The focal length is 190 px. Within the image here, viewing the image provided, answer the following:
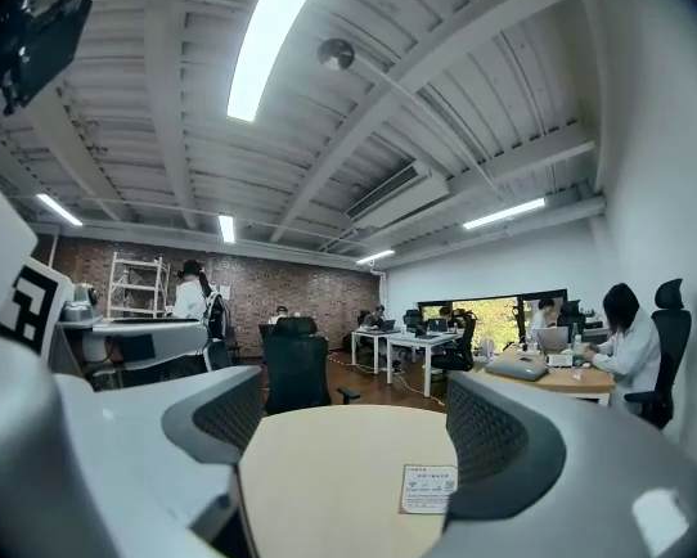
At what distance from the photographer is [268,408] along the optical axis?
1141 millimetres

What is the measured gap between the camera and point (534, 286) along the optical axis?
2.65 meters

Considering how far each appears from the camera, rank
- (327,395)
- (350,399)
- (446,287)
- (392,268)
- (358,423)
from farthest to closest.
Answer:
1. (392,268)
2. (446,287)
3. (327,395)
4. (350,399)
5. (358,423)

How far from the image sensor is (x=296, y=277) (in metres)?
4.67

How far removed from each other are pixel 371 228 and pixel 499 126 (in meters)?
2.67

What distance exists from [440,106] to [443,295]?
382.8cm

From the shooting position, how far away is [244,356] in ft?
12.09

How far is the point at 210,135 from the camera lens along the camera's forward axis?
1534 millimetres

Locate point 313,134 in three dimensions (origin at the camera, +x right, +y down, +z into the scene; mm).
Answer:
(-372, -1494, 1719)

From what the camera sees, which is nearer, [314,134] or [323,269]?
[314,134]

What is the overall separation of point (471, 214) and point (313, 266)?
12.434 ft

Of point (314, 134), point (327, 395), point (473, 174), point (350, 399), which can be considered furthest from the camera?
point (473, 174)

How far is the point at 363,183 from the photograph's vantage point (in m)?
2.56

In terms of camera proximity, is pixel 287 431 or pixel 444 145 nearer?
pixel 287 431

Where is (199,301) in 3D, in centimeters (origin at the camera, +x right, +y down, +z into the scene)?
(-128.8, 19.5, 144.9)

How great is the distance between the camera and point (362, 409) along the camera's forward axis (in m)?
0.71

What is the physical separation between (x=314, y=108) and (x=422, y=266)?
4.16m

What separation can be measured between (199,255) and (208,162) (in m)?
2.31

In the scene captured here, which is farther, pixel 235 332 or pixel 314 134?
pixel 235 332

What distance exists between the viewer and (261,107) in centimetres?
133.4

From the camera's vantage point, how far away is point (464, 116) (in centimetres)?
136.2

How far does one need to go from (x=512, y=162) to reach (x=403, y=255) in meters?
3.14

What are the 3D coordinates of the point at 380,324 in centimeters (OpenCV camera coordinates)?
(64.8, 94.4, 390.7)
